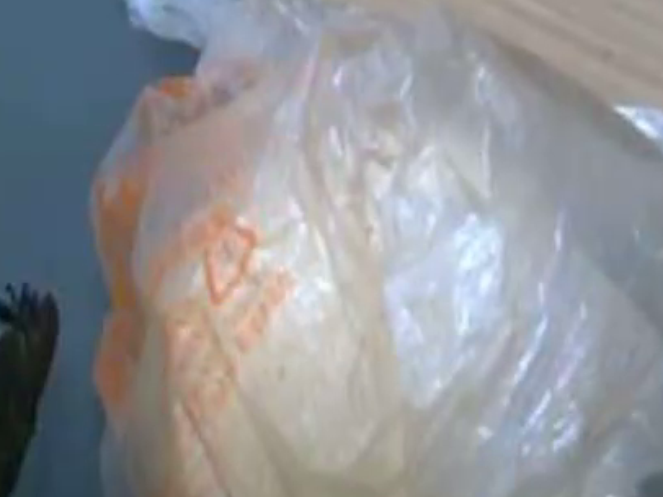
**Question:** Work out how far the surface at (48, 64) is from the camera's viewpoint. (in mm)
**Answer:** 191 mm

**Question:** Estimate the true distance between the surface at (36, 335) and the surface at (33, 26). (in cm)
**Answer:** 10.1 cm

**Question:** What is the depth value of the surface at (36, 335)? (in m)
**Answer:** 0.118 m

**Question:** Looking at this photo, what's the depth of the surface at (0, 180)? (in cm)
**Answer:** 16.8 cm

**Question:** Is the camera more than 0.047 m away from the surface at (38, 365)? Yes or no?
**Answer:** Yes

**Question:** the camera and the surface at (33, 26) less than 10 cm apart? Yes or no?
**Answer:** No

